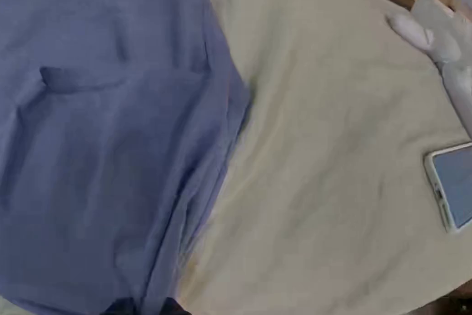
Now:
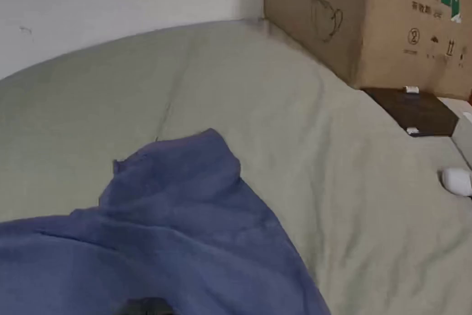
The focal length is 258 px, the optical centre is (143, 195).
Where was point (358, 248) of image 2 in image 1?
[277, 22]
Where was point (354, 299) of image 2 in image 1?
[270, 54]
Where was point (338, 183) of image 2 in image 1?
out of view
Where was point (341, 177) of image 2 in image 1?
out of view
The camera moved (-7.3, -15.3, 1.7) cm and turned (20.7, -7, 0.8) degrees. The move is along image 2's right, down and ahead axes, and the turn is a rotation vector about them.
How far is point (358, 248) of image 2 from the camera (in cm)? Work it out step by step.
In image 1: (277, 22)
Lens distortion: too large to triangulate
Depth by eye ≈ 21.0 cm
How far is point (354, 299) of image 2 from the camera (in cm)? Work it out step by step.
In image 1: (270, 54)
Lens distortion: too large to triangulate
Depth by eye ≈ 18.1 cm
